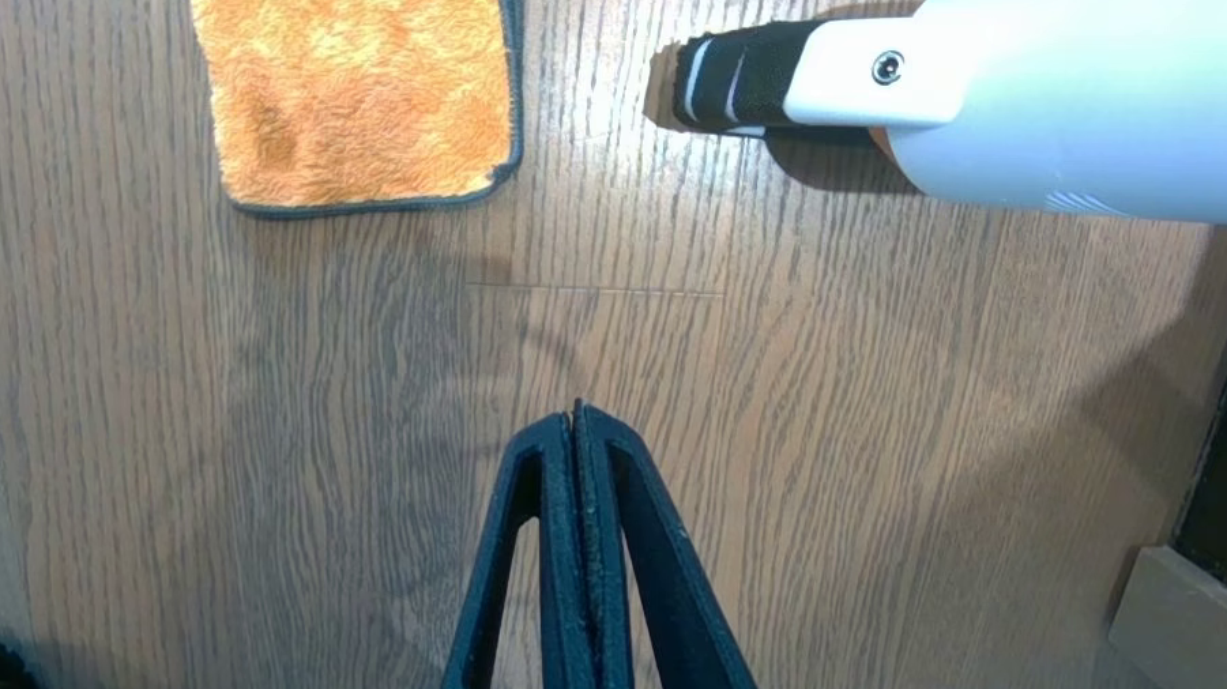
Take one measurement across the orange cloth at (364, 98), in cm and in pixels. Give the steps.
Actual span ≈ 14.1 cm
Edge pixels: (210, 98), (519, 98)
Apparent span = 519 - 210 = 309 px
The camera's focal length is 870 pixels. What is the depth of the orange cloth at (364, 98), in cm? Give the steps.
Depth = focal length * actual span / apparent span = 870 * 14.1 / 309 = 39.7 cm
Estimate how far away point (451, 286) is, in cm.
42.8
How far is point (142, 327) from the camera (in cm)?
44.2
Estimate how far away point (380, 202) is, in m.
0.414
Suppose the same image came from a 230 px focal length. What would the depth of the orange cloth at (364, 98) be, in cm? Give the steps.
Depth = focal length * actual span / apparent span = 230 * 14.1 / 309 = 10.5 cm
